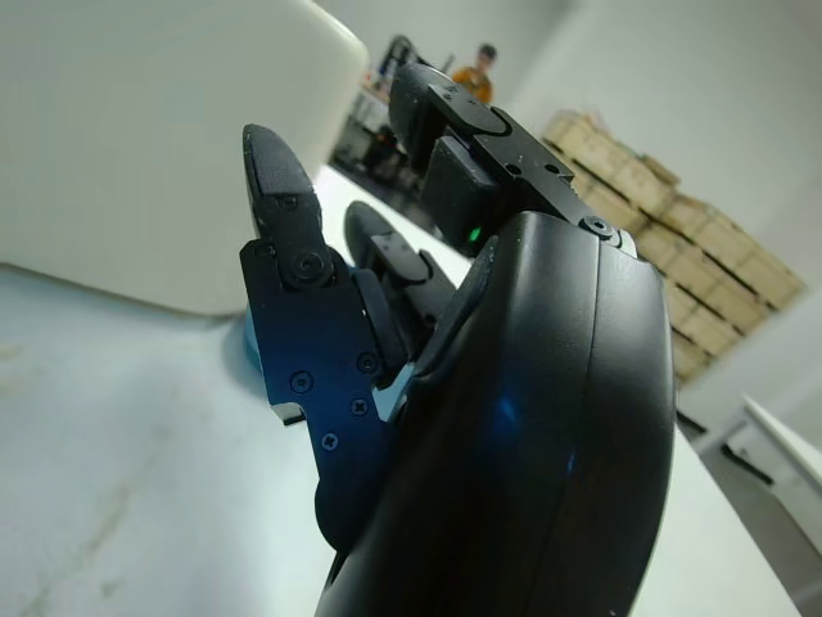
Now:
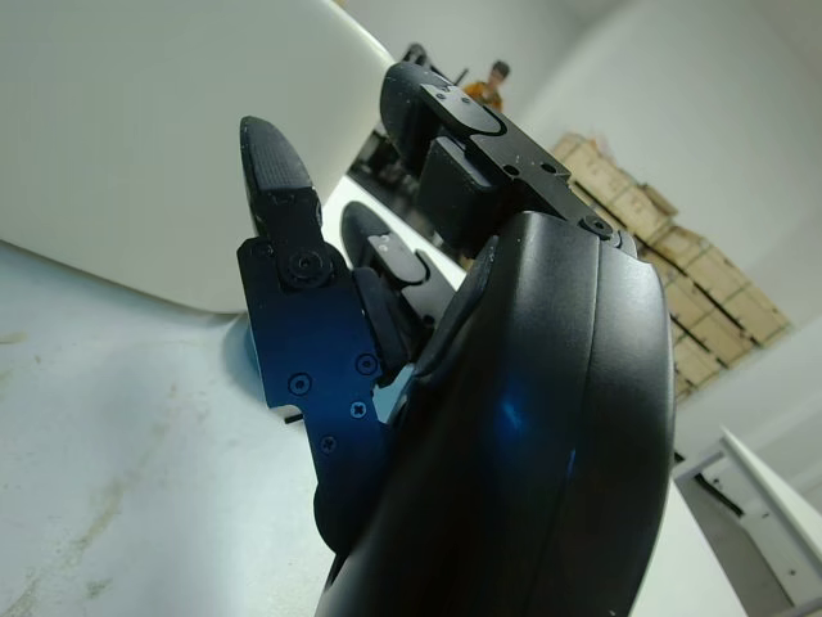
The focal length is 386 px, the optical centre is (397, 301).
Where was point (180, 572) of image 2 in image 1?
[191, 569]
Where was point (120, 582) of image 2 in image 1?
[131, 582]
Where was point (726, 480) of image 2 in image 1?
[752, 449]
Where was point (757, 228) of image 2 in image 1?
[762, 190]
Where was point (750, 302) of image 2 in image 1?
[762, 266]
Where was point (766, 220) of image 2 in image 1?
[771, 182]
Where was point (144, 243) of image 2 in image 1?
[134, 251]
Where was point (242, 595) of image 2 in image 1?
[255, 588]
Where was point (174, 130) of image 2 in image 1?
[150, 134]
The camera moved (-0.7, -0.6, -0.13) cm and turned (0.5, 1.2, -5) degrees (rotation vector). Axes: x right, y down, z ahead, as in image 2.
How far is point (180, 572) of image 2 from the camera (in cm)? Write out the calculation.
Same point in image 1: (191, 569)
Lens distortion: small
Corrected for the turn = (191, 569) rotated by (-0.5, -1.2, 5) degrees = (156, 558)
Disparity in x = 156 − 180 = -24 px
Pixels from centre = 156 − 397 = -241 px
Depth = (focal length × move right − pixels from centre × move ahead) / disparity = (386 × (-0.7) − (-241) × (-0.13)) / (-24) = (-270.2 − 31.33) / (-24) = -301.53 / (-24) = 12.6 cm
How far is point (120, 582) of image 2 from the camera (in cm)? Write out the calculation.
Same point in image 1: (131, 582)
Lens distortion: small
Corrected for the turn = (131, 582) rotated by (-0.5, -1.2, 5) degrees = (93, 566)
Disparity in x = 93 − 120 = -27 px
Pixels from centre = 93 − 397 = -304 px
Depth = (focal length × move right − pixels from centre × move ahead) / disparity = (386 × (-0.7) − (-304) × (-0.13)) / (-27) = (-270.2 − 39.52) / (-27) = -309.72 / (-27) = 11.5 cm
